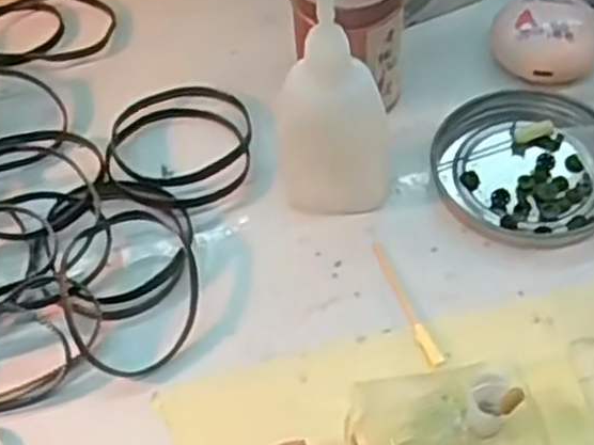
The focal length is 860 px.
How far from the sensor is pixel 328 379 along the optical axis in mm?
302

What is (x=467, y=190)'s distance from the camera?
35.2 centimetres

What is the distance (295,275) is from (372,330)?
39 millimetres

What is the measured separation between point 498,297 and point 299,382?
8.2cm

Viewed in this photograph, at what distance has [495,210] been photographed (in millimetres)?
343

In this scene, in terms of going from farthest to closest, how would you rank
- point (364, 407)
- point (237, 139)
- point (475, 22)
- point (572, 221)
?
point (475, 22) > point (237, 139) > point (572, 221) > point (364, 407)

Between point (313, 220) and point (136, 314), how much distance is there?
79mm

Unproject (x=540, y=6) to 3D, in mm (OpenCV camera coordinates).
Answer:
(109, -96, 383)

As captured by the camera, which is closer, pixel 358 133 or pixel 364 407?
pixel 364 407

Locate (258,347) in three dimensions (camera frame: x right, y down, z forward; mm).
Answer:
(-14, 46, 312)

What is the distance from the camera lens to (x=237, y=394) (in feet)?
0.988

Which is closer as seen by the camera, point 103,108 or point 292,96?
point 292,96

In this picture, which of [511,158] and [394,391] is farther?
[511,158]

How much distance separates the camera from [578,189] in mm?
346

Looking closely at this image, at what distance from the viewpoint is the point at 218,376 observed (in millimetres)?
306

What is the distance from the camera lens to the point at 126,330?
0.320m

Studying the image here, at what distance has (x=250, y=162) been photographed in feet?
1.205

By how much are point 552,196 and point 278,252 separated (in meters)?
0.114

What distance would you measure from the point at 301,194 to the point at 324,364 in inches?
2.83

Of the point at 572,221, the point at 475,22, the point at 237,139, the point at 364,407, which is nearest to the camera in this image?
the point at 364,407

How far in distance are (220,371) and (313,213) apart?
0.078 m

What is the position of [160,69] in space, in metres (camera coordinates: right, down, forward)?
(-0.065, -0.072, 0.416)

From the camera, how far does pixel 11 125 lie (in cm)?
38.8
